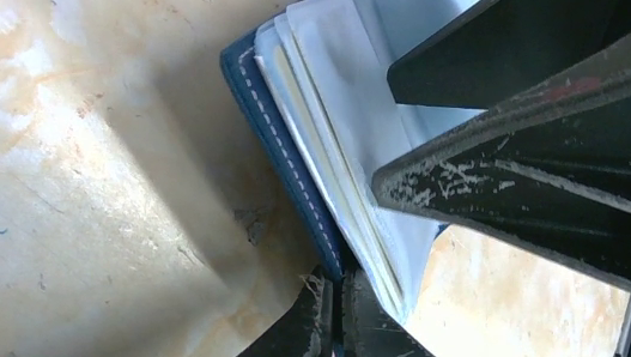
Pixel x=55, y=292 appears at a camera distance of 5 inches.
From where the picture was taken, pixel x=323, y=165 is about 5 inches away.
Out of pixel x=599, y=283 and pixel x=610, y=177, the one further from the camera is pixel x=599, y=283.
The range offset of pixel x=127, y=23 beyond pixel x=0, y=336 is 1 inch.
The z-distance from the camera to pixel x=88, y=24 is 5 inches.
